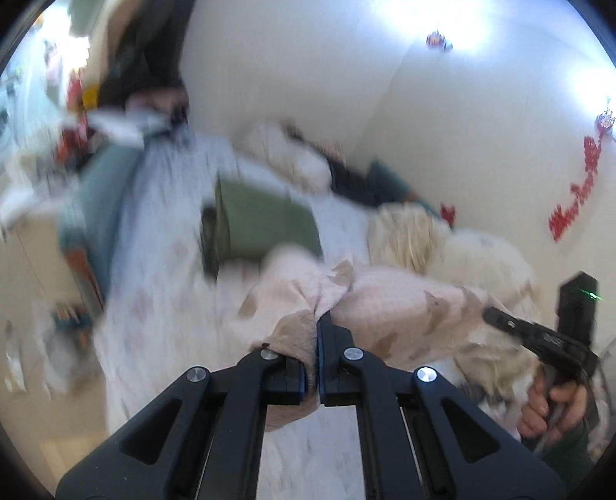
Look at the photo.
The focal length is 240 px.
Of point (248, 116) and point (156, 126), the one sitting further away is point (248, 116).
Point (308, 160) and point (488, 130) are 1.05 m apart.
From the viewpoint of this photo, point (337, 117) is 1.56 m away.
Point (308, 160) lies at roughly 1.21 m from the camera.
